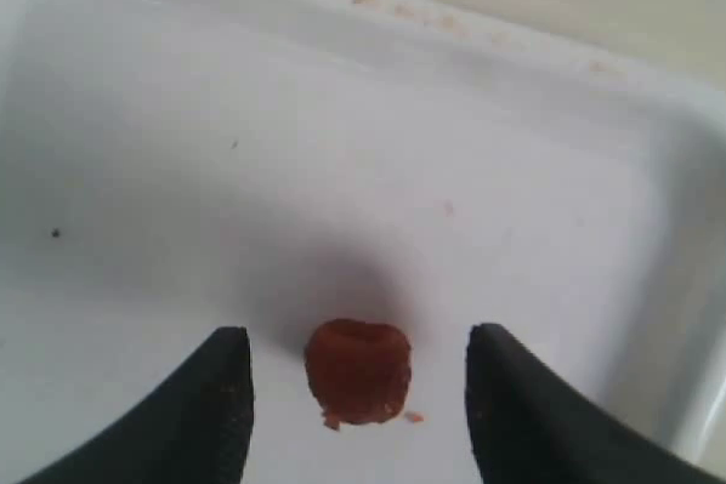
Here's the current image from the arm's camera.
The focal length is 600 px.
How much space is there between your fingertips and the loose date? Answer: 0.6 centimetres.
